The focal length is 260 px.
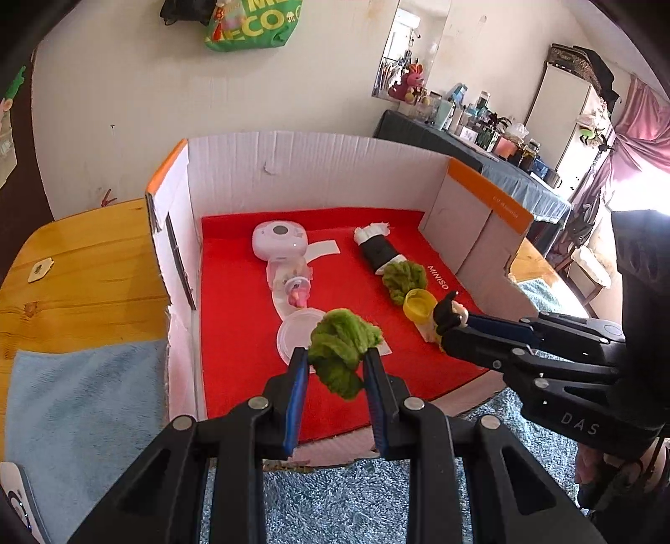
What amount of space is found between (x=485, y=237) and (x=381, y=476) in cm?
23.6

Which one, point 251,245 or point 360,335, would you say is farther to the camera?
point 251,245

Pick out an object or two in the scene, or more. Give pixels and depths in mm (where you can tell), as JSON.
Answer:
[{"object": "blue towel", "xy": [71, 401]}, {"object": "yellow cap", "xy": [419, 305], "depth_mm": 216}, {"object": "clear lid", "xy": [289, 268]}, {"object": "wooden table", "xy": [83, 268]}, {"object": "green fuzzy ball", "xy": [341, 349], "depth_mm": 109}, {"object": "red-lined cardboard box", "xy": [318, 175], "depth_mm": 231}]

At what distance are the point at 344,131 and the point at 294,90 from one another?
34.7 centimetres

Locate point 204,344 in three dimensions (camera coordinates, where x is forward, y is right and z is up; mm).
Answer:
(163, -93, -38)

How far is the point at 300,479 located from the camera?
4.74 inches

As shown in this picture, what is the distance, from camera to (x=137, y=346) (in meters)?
0.148

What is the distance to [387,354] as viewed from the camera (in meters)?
0.185

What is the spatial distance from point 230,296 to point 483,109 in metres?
1.561

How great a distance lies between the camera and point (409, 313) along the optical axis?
0.212m

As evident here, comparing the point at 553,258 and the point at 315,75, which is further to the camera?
the point at 553,258

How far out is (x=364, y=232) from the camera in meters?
0.259

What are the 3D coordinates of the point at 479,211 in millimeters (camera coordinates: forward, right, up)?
(229, 150, 83)

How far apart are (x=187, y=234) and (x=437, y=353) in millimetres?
222

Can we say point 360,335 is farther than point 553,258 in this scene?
No

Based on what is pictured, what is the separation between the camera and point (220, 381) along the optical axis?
0.482 feet

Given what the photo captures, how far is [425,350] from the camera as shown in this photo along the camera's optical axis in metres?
0.193

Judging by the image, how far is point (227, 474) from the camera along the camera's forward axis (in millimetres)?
48
